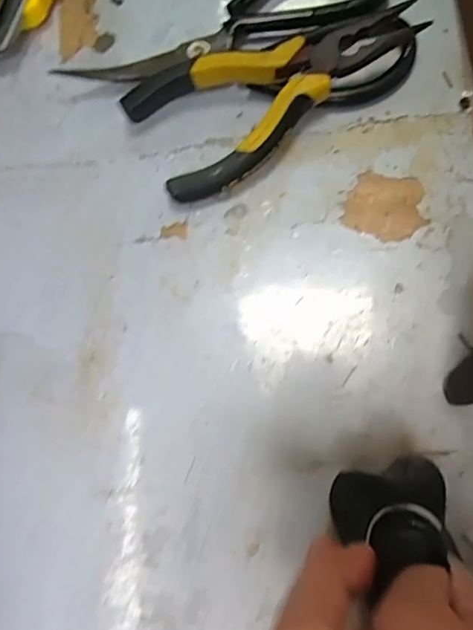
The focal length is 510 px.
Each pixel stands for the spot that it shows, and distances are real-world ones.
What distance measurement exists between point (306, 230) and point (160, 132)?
0.096 m

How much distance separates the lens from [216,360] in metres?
0.242

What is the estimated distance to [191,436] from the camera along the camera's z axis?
0.236 m

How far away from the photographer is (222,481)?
0.230m

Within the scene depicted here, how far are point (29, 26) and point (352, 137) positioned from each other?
19.5 cm

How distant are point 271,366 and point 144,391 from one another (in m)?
0.060

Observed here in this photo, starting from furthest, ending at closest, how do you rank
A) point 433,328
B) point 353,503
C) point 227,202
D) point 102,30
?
point 102,30 > point 227,202 > point 433,328 > point 353,503

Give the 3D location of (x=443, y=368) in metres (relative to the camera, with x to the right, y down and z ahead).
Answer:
(0.097, 0.025, 0.230)

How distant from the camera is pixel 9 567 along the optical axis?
23.0 centimetres

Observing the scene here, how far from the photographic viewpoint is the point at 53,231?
0.265m

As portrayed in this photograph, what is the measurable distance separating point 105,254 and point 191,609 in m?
0.166

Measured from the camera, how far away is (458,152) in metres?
0.253

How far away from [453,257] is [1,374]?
22.4 centimetres

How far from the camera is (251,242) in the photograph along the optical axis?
10.00 inches

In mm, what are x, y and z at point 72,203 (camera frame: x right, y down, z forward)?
(-84, -58, 268)

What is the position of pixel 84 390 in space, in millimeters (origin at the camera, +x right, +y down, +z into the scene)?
(-71, 35, 246)

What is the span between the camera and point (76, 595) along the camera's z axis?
0.224m

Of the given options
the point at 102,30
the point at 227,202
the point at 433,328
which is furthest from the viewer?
the point at 102,30

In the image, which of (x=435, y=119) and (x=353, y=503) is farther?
(x=435, y=119)

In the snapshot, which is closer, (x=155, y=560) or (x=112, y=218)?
(x=155, y=560)

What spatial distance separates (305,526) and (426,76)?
237 mm

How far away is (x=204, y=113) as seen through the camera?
274 mm
